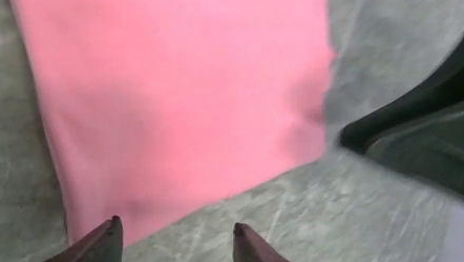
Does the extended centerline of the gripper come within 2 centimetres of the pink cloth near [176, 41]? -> Yep
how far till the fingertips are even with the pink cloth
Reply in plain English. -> 11.2 centimetres forward.
